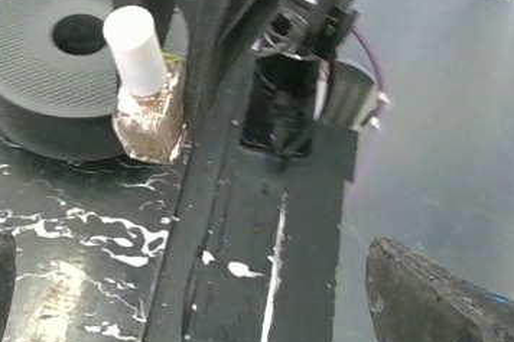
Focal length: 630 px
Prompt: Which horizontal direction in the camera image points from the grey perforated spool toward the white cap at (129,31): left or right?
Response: right

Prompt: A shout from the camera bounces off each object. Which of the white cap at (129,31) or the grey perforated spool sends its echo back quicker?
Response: the white cap

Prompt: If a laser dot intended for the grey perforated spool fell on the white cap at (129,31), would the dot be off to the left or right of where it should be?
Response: right

